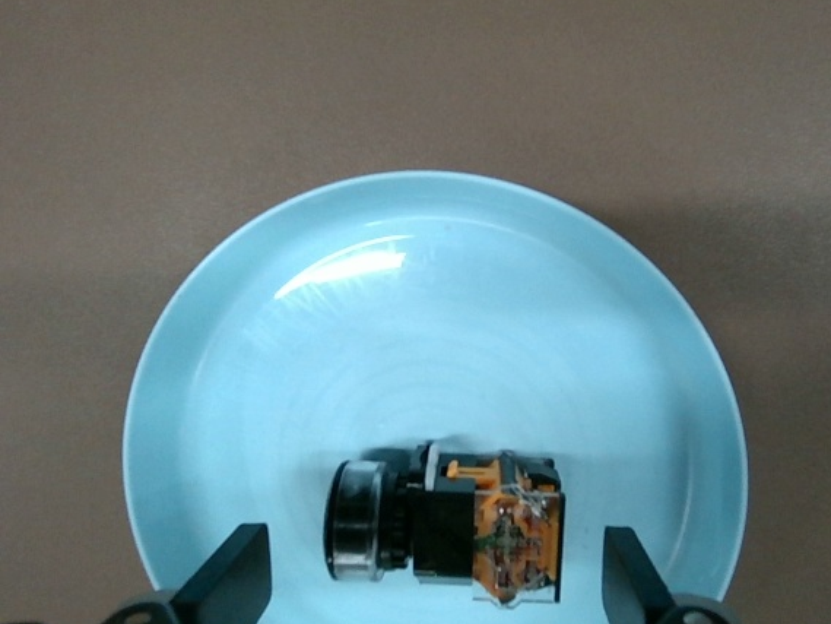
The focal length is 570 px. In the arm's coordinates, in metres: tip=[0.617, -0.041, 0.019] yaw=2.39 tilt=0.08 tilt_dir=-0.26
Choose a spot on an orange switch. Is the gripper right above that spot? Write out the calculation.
Orange switch: at (476, 522)
Spot straight below the gripper: (436, 558)
Offset right in the image ≈ 0.013 m
Offset up in the image ≈ 0.014 m
Image right, in the arm's axes = (cos(yaw), sin(yaw)) = (cos(2.39), sin(2.39)) = (-0.731, 0.683)
Image up, in the arm's axes = (-sin(yaw), cos(yaw)) = (-0.683, -0.731)
Move = offset right × image right + offset up × image up = 0.013 × (-0.731, 0.683) + 0.014 × (-0.683, -0.731) = (-0.019, -0.001) m
New position = tip + move = (0.617, -0.041) + (-0.019, -0.001) = (0.598, -0.042) m
Distance to move = √((-0.019)² + (-0.001)²) = 0.019 m
Lined up (within 0.02 m)? 0.019 < 0.02, so yes
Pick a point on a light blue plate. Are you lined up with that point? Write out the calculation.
Light blue plate: at (438, 309)
Spot straight below the gripper: (436, 558)
Offset right in the image ≈ 0.001 m
Offset up in the image ≈ 0.071 m
Image right, in the arm's axes = (cos(yaw), sin(yaw)) = (cos(2.39), sin(2.39)) = (-0.731, 0.683)
Image up, in the arm's axes = (-sin(yaw), cos(yaw)) = (-0.683, -0.731)
Move = offset right × image right + offset up × image up = 0.001 × (-0.731, 0.683) + 0.071 × (-0.683, -0.731) = (-0.049, -0.051) m
New position = tip + move = (0.617, -0.041) + (-0.049, -0.051) = (0.568, -0.092) m
Distance to move = √((-0.049)² + (-0.051)²) = 0.071 m
Lined up (within 0.02 m)? 0.071 ≥ 0.02, so no
